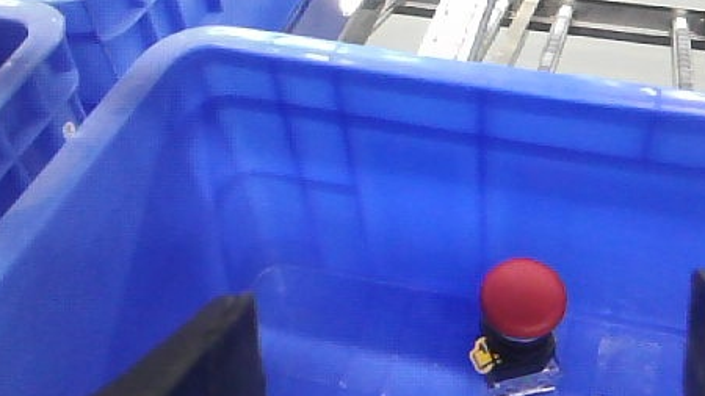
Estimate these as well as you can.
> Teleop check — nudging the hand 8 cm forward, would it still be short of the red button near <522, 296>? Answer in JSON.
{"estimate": true}
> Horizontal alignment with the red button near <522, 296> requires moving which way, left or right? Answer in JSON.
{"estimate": "right"}
